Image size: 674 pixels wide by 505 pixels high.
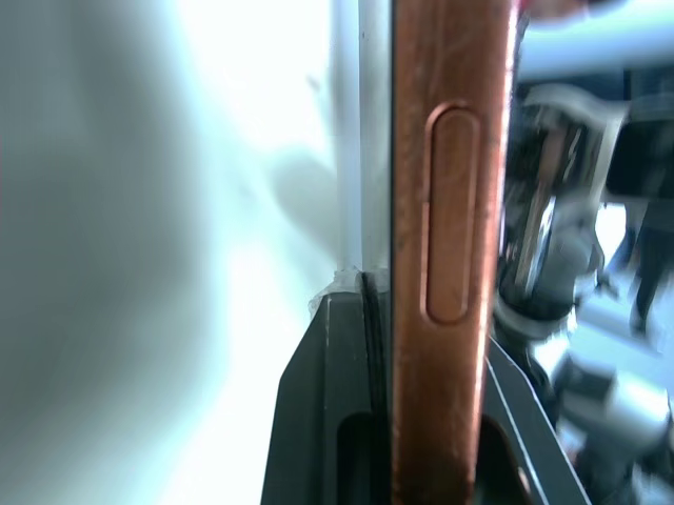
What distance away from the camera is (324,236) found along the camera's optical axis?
23.0 cm

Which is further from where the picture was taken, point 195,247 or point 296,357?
point 195,247

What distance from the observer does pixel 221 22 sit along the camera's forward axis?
14.4 cm

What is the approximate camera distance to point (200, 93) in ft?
0.459

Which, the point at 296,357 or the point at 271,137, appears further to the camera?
the point at 271,137

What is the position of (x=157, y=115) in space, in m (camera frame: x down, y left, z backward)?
(-0.042, 0.055, -0.125)

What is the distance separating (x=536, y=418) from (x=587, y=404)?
12.73 inches

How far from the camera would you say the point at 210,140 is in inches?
5.78

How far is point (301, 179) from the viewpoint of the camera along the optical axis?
0.673 ft

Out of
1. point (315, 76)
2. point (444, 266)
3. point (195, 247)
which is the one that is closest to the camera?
point (444, 266)

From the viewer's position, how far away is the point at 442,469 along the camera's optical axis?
0.057 meters

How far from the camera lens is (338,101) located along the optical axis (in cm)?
22.9

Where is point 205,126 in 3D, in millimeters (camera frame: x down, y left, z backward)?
(-45, 46, -144)

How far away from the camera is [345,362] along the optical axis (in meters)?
0.066

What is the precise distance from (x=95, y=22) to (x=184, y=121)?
0.122ft

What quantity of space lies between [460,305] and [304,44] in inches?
7.02

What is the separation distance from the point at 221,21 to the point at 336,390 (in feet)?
0.448

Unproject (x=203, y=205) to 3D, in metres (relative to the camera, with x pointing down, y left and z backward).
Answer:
(-0.017, 0.048, -0.148)

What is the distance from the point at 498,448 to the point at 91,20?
12.9 centimetres

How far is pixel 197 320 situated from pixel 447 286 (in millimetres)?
117

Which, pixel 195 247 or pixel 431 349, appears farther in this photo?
pixel 195 247

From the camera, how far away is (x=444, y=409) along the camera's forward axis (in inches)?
2.21

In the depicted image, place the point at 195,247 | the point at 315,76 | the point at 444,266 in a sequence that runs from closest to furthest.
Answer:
1. the point at 444,266
2. the point at 195,247
3. the point at 315,76
